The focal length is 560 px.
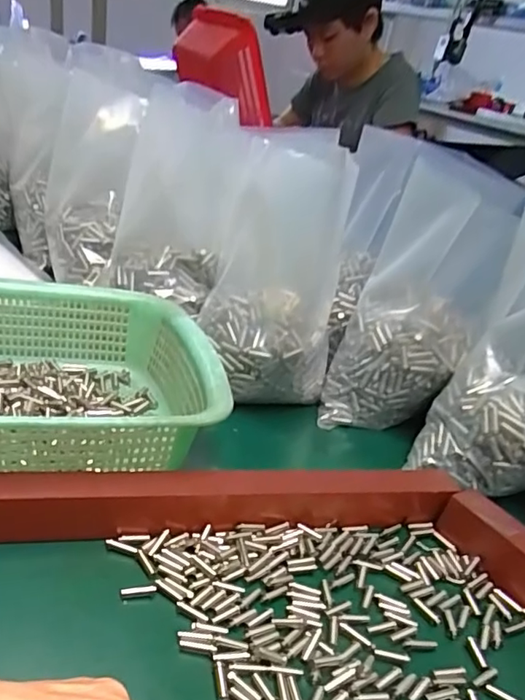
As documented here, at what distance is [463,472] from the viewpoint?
0.474 m

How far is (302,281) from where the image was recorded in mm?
558

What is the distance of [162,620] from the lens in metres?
0.298

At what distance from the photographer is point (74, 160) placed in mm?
694

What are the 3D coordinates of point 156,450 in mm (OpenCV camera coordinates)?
(-74, 70, 379)

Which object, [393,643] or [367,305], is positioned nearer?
[393,643]

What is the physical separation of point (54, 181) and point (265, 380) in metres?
0.394

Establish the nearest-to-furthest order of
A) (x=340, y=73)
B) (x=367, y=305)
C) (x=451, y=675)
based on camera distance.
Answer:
(x=451, y=675)
(x=367, y=305)
(x=340, y=73)

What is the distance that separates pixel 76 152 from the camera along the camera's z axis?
2.271 feet

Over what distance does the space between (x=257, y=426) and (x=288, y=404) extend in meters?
0.047

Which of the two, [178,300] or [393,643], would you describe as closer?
[393,643]

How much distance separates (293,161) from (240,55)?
33.71 inches

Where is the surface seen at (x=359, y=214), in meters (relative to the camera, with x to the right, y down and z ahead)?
(0.092, -0.125, 0.623)

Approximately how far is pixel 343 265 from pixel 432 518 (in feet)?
0.938

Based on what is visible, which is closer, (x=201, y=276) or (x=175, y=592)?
(x=175, y=592)

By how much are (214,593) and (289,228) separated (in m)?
0.329

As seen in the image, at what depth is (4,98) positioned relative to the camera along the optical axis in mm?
806

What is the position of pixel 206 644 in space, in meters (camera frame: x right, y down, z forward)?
(-0.030, 0.164, 0.287)

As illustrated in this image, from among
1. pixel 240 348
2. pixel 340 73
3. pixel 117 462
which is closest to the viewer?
pixel 117 462

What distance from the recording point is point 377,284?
56.0 centimetres

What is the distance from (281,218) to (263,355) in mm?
118

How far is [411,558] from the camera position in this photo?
0.393 m

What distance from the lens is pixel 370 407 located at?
54.5 cm
